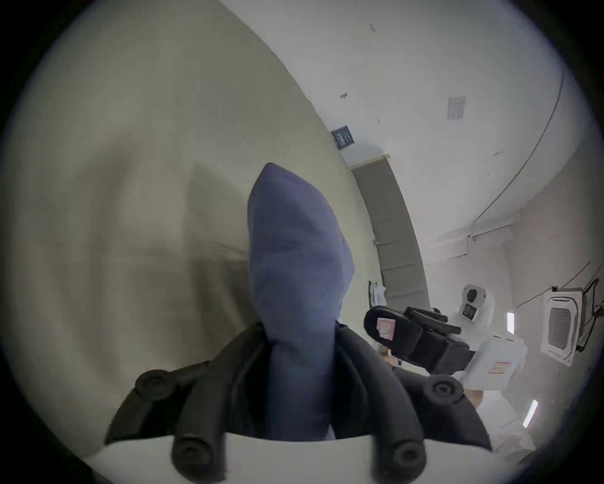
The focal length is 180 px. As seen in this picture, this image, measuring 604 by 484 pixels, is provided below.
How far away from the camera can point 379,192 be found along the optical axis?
1.12 meters

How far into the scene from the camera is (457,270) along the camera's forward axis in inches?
166.85

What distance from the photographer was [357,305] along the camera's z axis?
1.557ft

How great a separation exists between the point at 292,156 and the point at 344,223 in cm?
29.9

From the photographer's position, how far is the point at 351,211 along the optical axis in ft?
2.26

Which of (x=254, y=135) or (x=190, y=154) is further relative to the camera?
(x=254, y=135)

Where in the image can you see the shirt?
[294,255]

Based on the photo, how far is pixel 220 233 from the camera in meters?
0.13

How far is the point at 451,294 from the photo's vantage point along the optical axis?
4068mm

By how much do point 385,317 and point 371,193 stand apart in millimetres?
1147

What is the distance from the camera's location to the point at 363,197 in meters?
1.16

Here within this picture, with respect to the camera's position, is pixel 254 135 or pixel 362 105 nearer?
pixel 254 135

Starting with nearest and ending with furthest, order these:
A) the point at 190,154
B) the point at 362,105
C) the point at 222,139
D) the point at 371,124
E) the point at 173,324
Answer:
the point at 173,324 → the point at 190,154 → the point at 222,139 → the point at 362,105 → the point at 371,124

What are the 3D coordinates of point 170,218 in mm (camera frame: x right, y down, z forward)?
(-82, -15, 91)

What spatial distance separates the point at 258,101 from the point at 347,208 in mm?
469

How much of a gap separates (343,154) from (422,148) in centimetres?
69.9

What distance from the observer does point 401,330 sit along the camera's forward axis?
0.453 feet

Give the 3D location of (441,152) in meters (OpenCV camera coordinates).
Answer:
(1.244, -0.807, 1.146)
